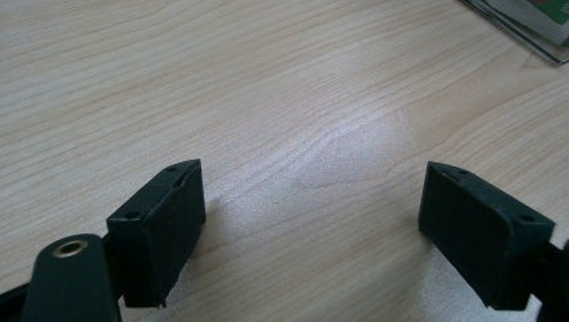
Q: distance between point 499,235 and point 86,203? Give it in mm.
about 131 mm

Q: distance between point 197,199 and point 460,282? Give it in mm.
about 93 mm

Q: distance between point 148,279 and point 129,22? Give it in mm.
about 152 mm

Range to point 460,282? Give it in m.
about 0.099 m

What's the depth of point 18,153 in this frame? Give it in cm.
about 12.0 cm

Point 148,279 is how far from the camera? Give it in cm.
about 6.2 cm

